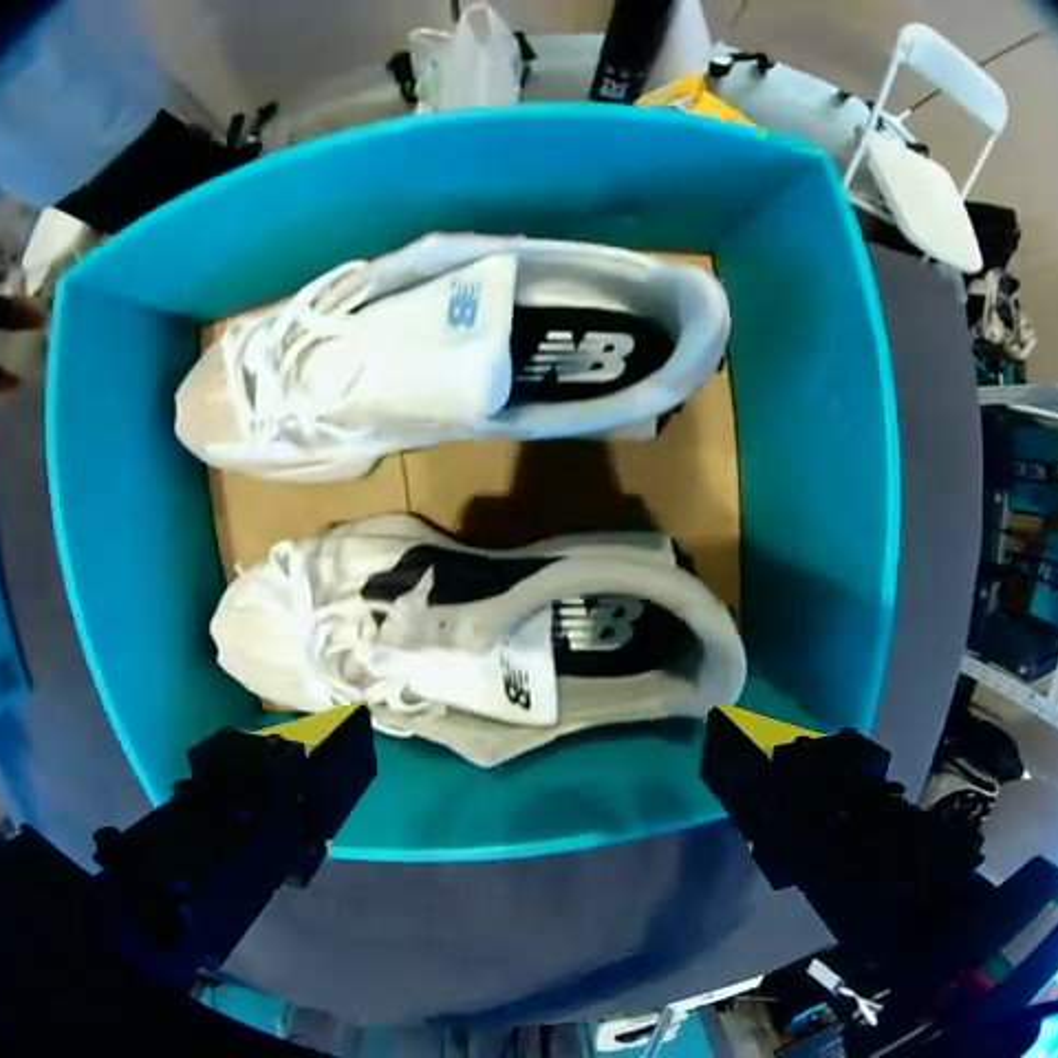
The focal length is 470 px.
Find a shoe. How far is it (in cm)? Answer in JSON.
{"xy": [492, 655], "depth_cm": 18.3}
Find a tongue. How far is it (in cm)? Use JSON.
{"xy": [424, 353], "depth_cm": 15.6}
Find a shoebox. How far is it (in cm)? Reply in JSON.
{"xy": [770, 474], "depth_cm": 24.5}
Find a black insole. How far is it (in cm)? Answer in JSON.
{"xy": [605, 633], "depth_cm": 23.3}
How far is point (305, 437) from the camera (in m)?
0.18
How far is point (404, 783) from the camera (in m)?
0.21
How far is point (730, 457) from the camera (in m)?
0.28
